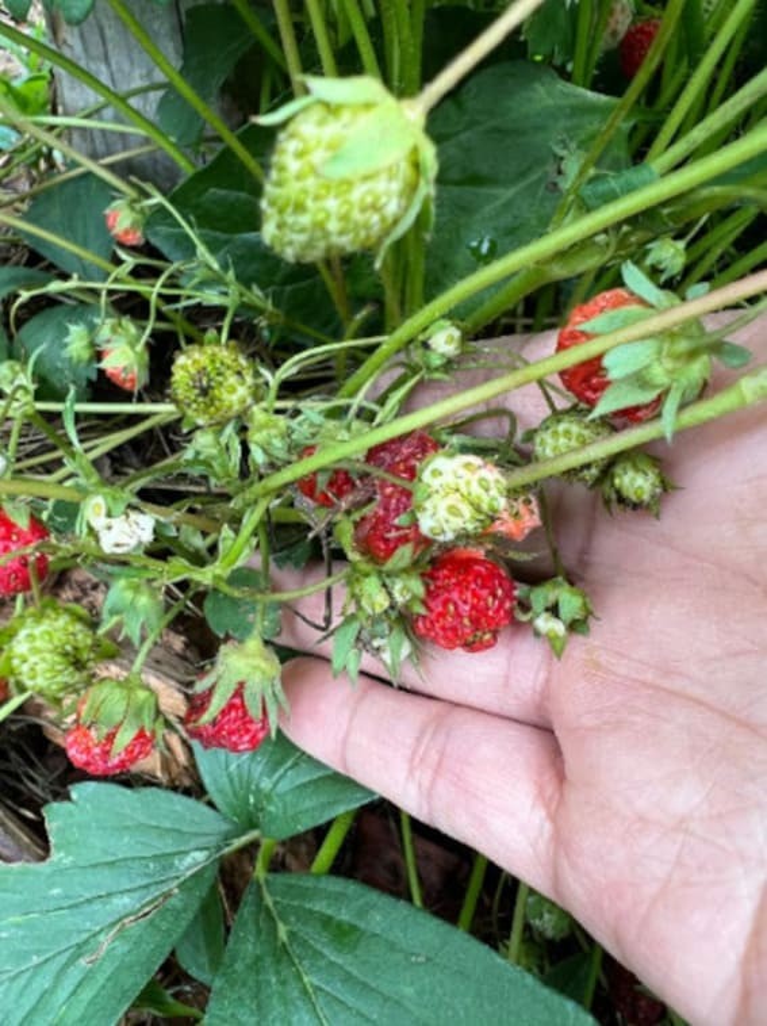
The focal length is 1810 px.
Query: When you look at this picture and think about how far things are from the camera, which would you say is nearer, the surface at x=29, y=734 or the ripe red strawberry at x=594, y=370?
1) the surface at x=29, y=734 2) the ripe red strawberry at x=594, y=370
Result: 2
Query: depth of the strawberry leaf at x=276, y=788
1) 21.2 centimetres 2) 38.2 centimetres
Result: 2
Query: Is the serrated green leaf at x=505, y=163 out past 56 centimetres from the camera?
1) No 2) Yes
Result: 1
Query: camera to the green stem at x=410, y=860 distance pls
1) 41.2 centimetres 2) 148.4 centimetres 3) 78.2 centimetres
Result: 1
